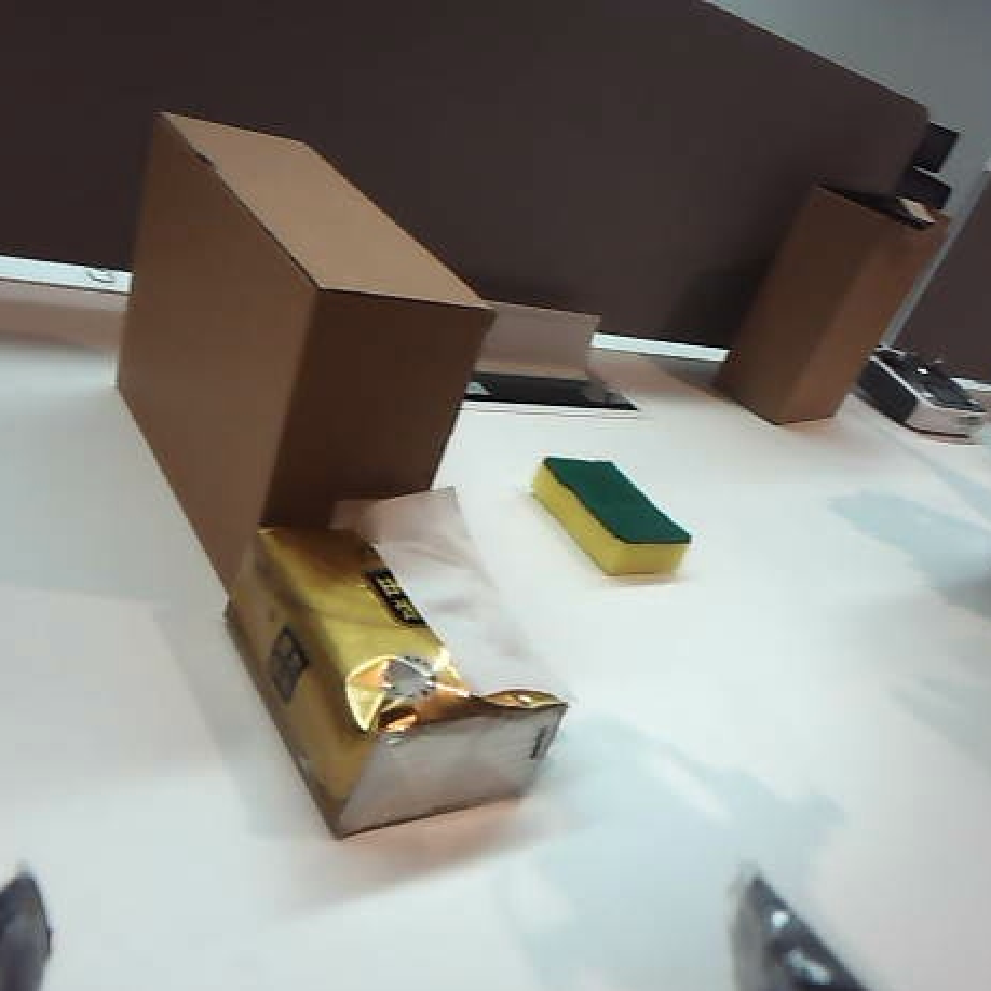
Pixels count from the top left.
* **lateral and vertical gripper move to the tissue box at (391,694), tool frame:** left 0.028 metres; down 0.164 metres
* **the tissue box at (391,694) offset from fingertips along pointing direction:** 0.235 metres
